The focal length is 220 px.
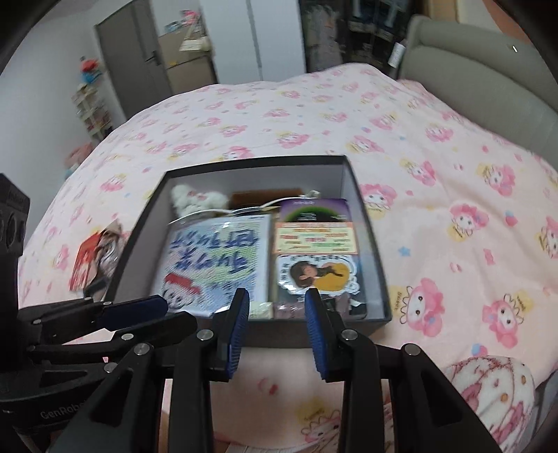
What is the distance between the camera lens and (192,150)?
1.821 feet

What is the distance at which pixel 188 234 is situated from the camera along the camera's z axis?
317mm

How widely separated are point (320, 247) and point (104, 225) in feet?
1.621

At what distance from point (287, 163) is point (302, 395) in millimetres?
316

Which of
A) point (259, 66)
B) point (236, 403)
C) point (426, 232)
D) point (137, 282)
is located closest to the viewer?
point (236, 403)

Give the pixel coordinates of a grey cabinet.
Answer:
(153, 59)

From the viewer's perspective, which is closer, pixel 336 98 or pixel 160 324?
pixel 160 324

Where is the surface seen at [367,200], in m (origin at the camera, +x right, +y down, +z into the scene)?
(0.162, -0.066, 0.355)

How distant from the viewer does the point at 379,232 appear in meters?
0.310

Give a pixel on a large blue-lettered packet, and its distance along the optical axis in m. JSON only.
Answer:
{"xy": [212, 258], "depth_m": 0.287}

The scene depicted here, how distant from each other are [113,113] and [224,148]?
2559mm

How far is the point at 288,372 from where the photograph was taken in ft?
0.737

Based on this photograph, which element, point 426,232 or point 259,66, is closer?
point 426,232

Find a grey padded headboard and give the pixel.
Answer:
(488, 70)

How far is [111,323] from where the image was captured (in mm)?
109

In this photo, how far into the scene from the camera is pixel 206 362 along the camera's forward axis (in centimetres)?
6.6

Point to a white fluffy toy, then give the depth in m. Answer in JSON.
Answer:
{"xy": [195, 202], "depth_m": 0.331}

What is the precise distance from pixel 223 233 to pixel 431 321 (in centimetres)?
32.0

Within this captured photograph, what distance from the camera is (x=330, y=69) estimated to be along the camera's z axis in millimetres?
879

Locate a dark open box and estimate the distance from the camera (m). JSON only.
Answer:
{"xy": [371, 244], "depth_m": 0.205}

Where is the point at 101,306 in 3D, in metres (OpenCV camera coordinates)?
(-0.122, 0.048, 0.108)

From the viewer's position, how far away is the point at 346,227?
0.939 feet
